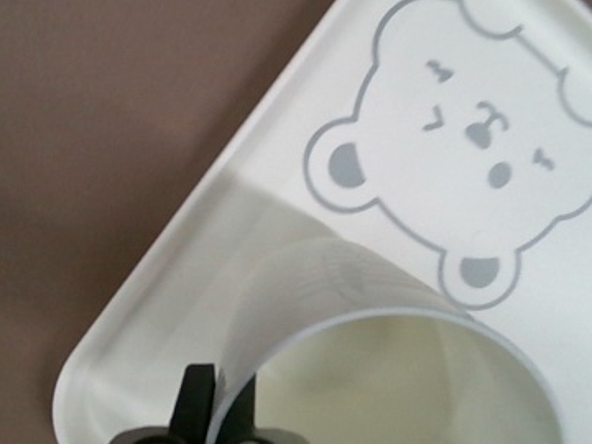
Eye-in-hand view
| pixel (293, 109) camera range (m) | 0.206 |
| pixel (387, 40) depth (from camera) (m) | 0.209 |
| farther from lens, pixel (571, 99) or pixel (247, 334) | pixel (571, 99) |
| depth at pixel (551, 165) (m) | 0.231 |
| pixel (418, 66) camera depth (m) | 0.213 |
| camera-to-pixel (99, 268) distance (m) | 0.205 |
